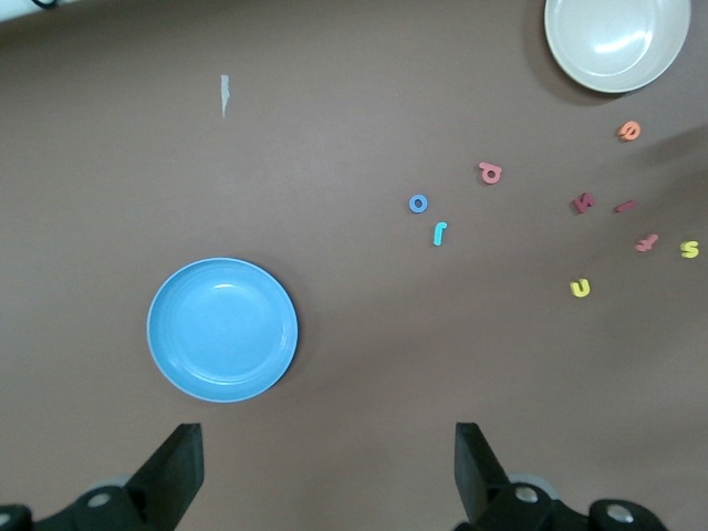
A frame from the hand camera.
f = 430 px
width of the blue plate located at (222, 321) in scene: 20 cm
